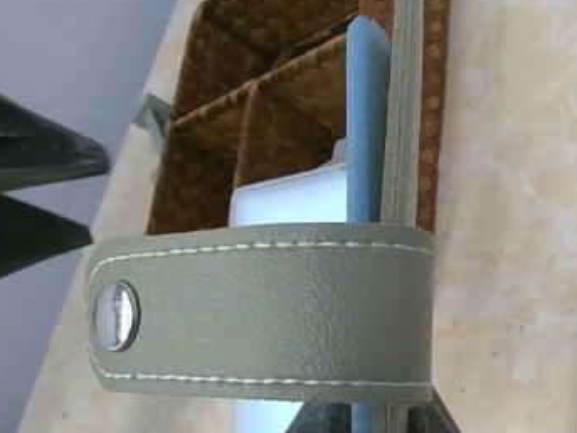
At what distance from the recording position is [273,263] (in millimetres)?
88

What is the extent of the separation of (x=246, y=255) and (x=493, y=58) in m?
0.388

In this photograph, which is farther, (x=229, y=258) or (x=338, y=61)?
(x=338, y=61)

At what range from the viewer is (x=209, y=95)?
0.577 m

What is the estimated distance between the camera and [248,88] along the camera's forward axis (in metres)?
0.482

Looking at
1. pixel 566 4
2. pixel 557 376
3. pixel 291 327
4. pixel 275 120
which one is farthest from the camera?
pixel 275 120

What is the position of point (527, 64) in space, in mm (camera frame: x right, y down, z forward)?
(140, -88, 418)

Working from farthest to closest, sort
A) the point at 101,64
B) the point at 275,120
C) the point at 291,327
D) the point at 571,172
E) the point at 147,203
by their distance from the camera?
1. the point at 101,64
2. the point at 147,203
3. the point at 275,120
4. the point at 571,172
5. the point at 291,327

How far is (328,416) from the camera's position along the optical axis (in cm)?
11.2

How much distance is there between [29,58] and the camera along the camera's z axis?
2.637 feet

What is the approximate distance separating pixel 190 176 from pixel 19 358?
371mm

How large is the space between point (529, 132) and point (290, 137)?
6.35 inches

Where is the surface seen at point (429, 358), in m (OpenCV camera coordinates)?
(0.018, 0.018, 0.090)

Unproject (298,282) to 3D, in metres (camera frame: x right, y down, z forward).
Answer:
(0.001, 0.008, 0.087)

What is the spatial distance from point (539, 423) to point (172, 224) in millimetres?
299

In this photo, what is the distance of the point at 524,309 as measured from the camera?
1.165 feet

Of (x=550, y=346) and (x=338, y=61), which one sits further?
(x=338, y=61)

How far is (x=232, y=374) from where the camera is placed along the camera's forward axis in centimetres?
8.8

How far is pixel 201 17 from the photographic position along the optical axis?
0.585m

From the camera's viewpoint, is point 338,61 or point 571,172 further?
point 338,61

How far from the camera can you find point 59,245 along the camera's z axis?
46.0 cm

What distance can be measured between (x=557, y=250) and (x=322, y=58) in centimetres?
18.3

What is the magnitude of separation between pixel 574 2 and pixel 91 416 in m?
0.500
